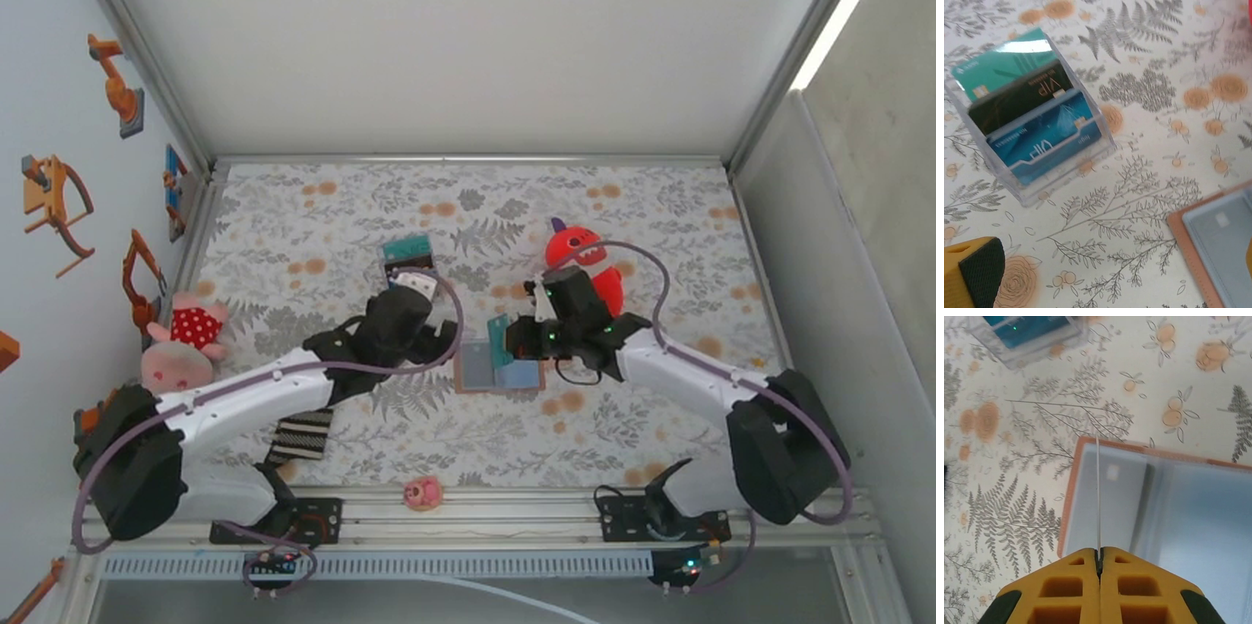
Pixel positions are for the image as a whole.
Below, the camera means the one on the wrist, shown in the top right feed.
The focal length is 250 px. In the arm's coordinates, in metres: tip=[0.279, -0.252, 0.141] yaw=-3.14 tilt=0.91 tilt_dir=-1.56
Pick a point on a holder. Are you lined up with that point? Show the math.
Holder: at (1231, 234)
Spot straight below the gripper: (1127, 266)
Error right in the image ≈ 0.088 m
Error up in the image ≈ 0.023 m
Image right, in the arm's axes = (cos(yaw), sin(yaw)) = (cos(-3.14), sin(-3.14)) = (-1.000, -0.002)
Image up, in the arm's axes = (-sin(yaw), cos(yaw)) = (0.002, -1.000)
Move = error right * image right + error up * image up = 0.088 * (-1.000, -0.002) + 0.023 * (0.002, -1.000) = (-0.088, -0.023) m
Target = tip + move = (0.279, -0.252) + (-0.088, -0.023) = (0.191, -0.275) m
Distance to move = sqrt((-0.088)^2 + (-0.023)^2) = 0.091 m
Lined up (within 0.02 m)? 0.091 >= 0.02, so no
